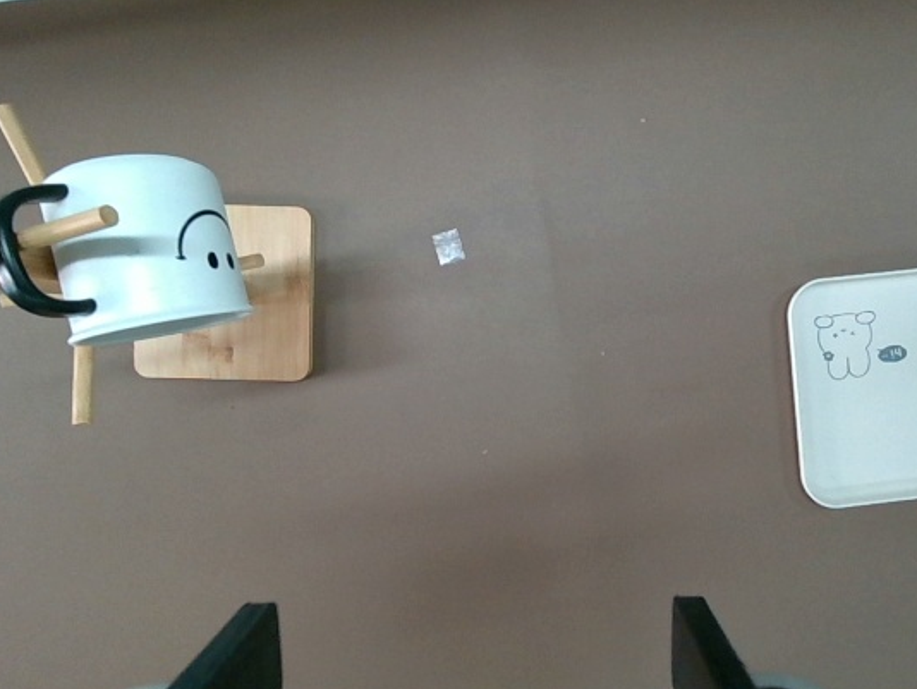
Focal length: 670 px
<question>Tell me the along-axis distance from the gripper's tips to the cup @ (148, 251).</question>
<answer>18.1 centimetres more.</answer>
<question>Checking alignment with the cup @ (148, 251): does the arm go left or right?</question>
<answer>Left, judging by the image.</answer>
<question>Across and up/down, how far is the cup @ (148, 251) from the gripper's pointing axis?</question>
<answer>Shift 18.0 centimetres to the left and 10.3 centimetres up.</answer>
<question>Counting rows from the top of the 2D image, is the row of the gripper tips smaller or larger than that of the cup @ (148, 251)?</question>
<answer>The row number is larger for the gripper tips.</answer>
